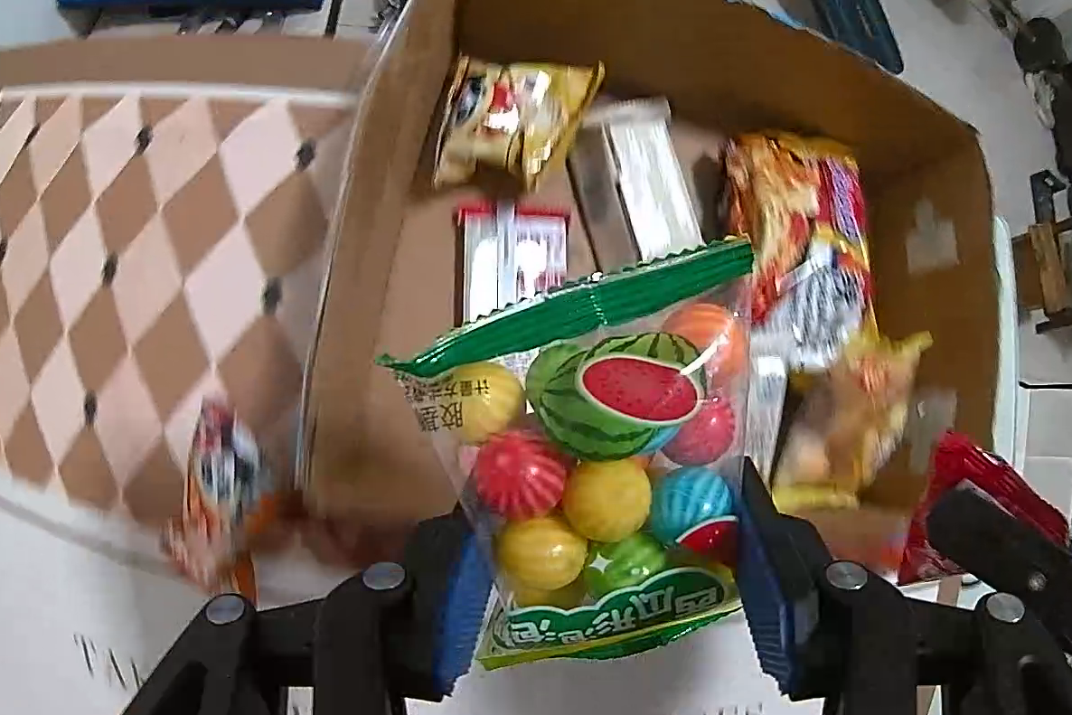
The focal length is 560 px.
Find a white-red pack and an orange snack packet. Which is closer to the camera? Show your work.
White-red pack: pixel (517, 261), depth ≈ 28.1 cm
Orange snack packet: pixel (223, 504), depth ≈ 20.5 cm
Compare the depths: 20.5 < 28.1
Answer: orange snack packet
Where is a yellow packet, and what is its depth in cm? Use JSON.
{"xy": [517, 121], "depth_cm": 25.9}
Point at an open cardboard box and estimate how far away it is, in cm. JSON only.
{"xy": [950, 215], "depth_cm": 31.1}
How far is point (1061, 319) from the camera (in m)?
1.419
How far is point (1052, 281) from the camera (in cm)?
130.4
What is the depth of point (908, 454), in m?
0.313
